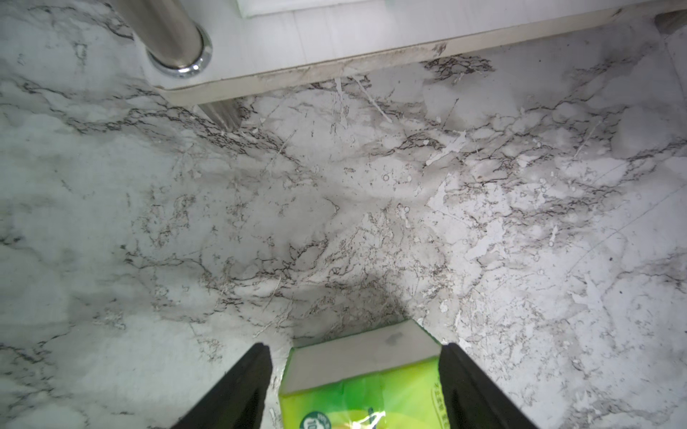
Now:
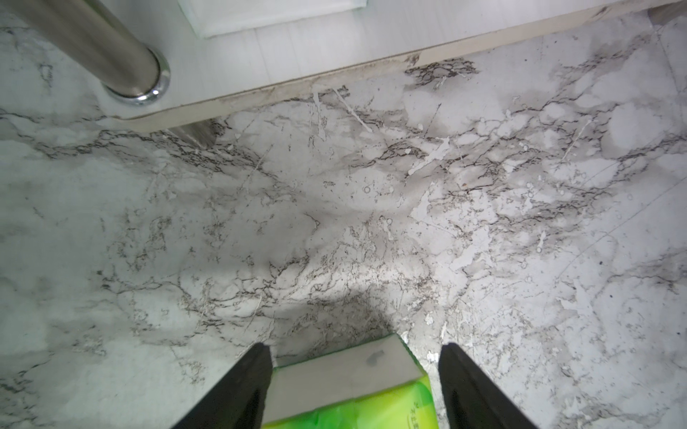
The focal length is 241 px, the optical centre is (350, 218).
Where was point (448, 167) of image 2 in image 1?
[464, 160]
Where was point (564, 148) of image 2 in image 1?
[575, 146]
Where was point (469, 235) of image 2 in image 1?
[484, 226]
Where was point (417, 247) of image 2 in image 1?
[433, 236]
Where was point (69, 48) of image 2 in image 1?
[131, 13]
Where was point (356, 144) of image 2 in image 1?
[377, 133]
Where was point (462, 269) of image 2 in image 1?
[476, 259]
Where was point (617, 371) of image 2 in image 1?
[626, 367]
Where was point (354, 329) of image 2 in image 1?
[370, 314]
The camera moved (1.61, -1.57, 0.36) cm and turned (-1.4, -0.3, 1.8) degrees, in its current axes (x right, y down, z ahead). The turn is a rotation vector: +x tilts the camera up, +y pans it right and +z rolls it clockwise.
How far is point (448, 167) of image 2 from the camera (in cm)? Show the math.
Same point in image 1: (464, 160)
Lens distortion: small
Corrected for the turn = (464, 160) rotated by (1.4, 0.3, -1.8) degrees = (464, 150)
Shift in y = 150 − 167 = -17 px
Pixels from centre = 150 − 218 = -68 px
Depth = (focal length × move down − pixels from centre × move ahead) ÷ shift = (241 × (-1.57) − (-68) × 0.36) ÷ (-17) = (-378.37 − (-24.48)) ÷ (-17) = -353.89 ÷ (-17) = 20.8 cm
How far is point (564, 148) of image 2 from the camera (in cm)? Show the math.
Same point in image 1: (575, 146)
Lens distortion: small
Corrected for the turn = (575, 146) rotated by (1.4, 0.3, -1.8) degrees = (577, 132)
Shift in y = 132 − 148 = -16 px
Pixels from centre = 132 − 218 = -86 px
Depth = (focal length × move down − pixels from centre × move ahead) ÷ shift = (241 × (-1.57) − (-86) × 0.36) ÷ (-16) = (-378.37 − (-30.96)) ÷ (-16) = -347.41 ÷ (-16) = 21.7 cm
